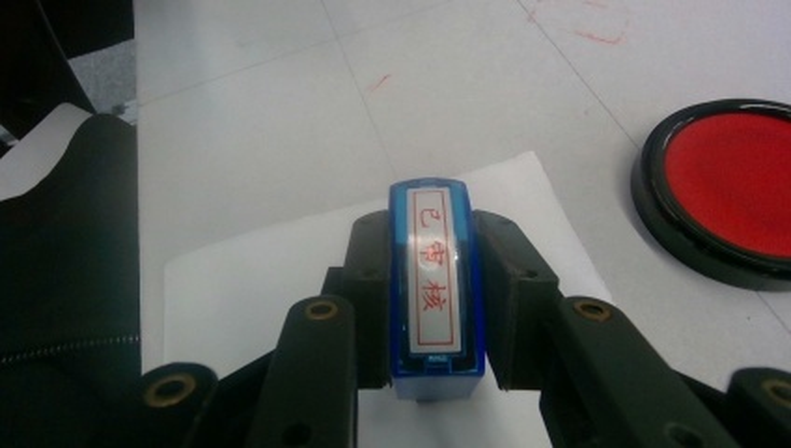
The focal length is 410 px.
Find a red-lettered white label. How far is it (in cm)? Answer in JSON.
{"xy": [435, 338], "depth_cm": 8.0}
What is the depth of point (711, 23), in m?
0.181
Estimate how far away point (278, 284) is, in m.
0.148
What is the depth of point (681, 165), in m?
0.137
